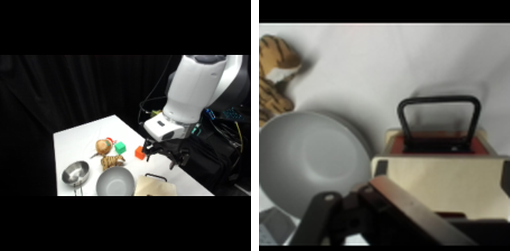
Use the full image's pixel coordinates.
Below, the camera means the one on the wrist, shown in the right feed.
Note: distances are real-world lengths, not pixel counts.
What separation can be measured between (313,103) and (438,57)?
0.655 ft

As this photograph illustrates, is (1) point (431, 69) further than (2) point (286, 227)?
No

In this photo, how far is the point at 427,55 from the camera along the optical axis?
29.7cm

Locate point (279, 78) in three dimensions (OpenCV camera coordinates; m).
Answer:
(-0.133, -0.059, 0.288)

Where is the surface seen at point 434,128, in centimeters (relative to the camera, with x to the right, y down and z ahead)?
(7.7, 0.4, 32.1)

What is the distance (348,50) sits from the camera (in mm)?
313

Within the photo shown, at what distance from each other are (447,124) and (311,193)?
252 millimetres

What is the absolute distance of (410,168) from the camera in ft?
0.745

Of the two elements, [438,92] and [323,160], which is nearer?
[438,92]

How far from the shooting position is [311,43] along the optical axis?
319 millimetres

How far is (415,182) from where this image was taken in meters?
0.229

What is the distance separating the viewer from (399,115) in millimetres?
275

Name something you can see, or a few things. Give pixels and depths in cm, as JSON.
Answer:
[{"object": "thin black bar handle", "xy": [438, 117], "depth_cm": 31.6}, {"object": "drawer", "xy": [441, 175], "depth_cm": 22.1}]

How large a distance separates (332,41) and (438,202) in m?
0.256

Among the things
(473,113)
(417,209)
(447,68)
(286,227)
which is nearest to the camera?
(417,209)

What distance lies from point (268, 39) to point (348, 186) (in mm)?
238

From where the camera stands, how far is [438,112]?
314mm

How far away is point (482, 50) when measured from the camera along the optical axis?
0.283 meters
